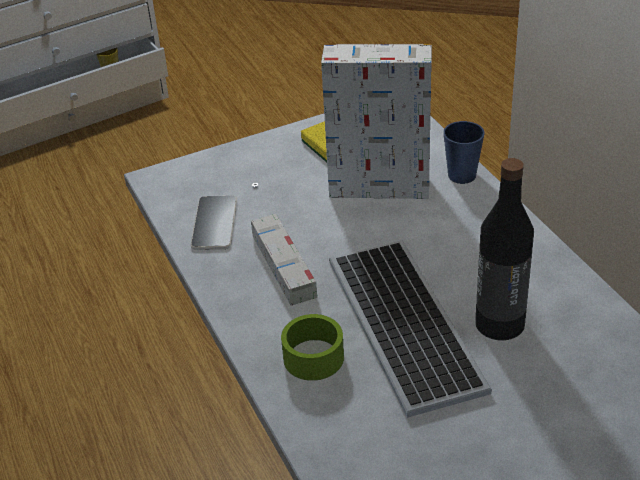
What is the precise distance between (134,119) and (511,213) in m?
2.613

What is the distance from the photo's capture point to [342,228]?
72.24 inches

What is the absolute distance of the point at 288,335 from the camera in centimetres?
158.7

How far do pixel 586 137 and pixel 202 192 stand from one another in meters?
0.780

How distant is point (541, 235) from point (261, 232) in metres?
0.473

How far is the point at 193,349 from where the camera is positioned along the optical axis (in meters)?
2.951

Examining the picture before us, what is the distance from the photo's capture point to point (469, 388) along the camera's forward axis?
1516 mm

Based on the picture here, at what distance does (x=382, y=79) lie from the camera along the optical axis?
5.699ft

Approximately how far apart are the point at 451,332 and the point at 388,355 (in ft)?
0.353

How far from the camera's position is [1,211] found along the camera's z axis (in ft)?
11.446

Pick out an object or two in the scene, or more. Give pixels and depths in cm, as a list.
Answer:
- phone [214,223]: 185.1 cm
- cup [463,150]: 185.8 cm

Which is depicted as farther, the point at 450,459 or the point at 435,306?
the point at 435,306

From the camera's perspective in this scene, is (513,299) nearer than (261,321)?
Yes

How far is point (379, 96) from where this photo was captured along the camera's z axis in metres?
1.758

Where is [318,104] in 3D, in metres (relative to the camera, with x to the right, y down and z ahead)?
(-0.006, -0.498, 3.891)

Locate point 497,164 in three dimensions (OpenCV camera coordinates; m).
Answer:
(0.594, -0.253, 3.547)

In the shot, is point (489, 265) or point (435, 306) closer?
point (489, 265)

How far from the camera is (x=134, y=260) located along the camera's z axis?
3260 millimetres
